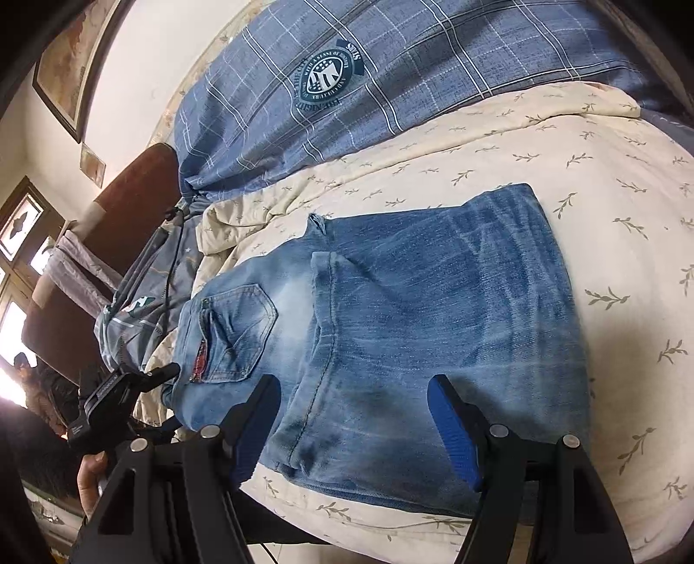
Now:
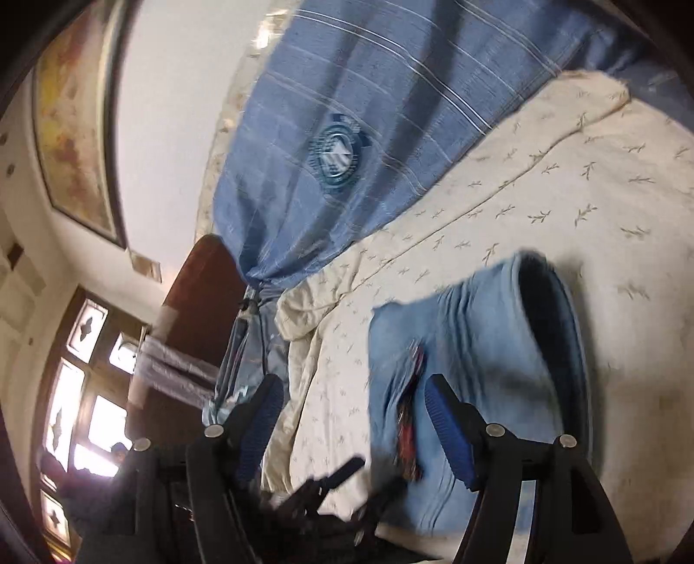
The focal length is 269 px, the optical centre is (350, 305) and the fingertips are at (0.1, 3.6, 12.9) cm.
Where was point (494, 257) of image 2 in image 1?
[466, 181]
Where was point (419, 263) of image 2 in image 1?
[372, 185]
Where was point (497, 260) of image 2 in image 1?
[473, 186]
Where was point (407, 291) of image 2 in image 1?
[351, 208]
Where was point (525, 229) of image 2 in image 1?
[507, 164]
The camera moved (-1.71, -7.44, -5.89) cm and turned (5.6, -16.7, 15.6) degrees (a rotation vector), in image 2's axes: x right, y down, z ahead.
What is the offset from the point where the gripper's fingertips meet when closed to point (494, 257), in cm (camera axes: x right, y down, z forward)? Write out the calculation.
Match in image 1: (466, 181)
Lens distortion: too large to triangulate
Estimated depth: about 23.7 cm
Right of the camera: about 14.4 cm
Down from the camera: about -4.7 cm
Offset = (right, down, depth) - fingertips = (14.4, -4.7, 23.7) - (0.1, 3.6, 12.9) = (14.3, -8.3, 10.8) cm
Between the fingers? no
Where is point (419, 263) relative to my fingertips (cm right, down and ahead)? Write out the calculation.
Match in image 1: (372, 185)
Lens distortion: too large to triangulate
Estimated depth: about 36.3 cm
Right of the camera: about 9.6 cm
Down from the camera: about -5.8 cm
Offset = (right, down, depth) - fingertips = (9.6, -5.8, 36.3) - (0.1, 3.6, 12.9) = (9.5, -9.4, 23.4) cm
Between the fingers? no
